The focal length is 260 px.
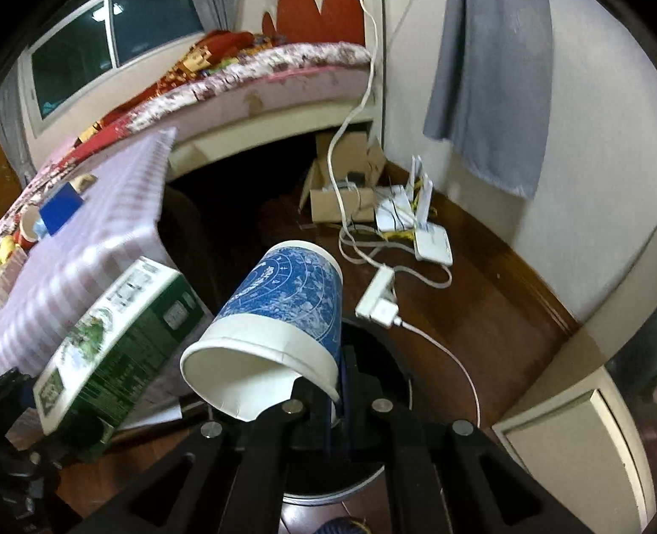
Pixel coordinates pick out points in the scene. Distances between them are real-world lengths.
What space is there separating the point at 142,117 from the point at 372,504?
1.040 metres

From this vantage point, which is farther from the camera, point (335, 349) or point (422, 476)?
point (335, 349)

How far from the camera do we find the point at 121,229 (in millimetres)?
171

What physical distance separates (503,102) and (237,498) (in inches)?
20.98

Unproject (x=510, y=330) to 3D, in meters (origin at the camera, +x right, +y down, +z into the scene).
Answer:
(0.459, 0.149, 0.525)

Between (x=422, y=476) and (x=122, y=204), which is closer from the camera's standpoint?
(x=422, y=476)

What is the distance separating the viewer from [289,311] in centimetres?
9.6

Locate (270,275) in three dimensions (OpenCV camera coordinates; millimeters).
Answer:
(-26, 4, 116)

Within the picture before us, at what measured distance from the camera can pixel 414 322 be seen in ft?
1.876

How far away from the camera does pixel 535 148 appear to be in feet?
1.008

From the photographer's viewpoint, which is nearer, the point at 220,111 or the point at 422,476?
the point at 422,476

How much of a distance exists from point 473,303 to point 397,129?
2.179 ft

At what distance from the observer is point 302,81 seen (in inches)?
25.24

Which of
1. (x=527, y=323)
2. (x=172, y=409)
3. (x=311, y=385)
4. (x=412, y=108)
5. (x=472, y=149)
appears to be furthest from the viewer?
(x=412, y=108)

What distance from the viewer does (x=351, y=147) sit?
2.968ft

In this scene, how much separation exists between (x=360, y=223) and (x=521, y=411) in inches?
26.60

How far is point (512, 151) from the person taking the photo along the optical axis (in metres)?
0.341

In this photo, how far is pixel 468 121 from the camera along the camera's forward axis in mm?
410

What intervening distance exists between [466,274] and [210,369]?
0.705 m

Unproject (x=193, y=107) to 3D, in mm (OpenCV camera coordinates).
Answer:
(-366, -444, 544)

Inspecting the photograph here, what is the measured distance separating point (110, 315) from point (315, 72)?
827mm

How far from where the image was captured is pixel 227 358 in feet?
0.374

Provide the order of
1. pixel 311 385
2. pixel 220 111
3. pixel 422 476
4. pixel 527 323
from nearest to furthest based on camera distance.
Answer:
pixel 422 476 → pixel 311 385 → pixel 527 323 → pixel 220 111
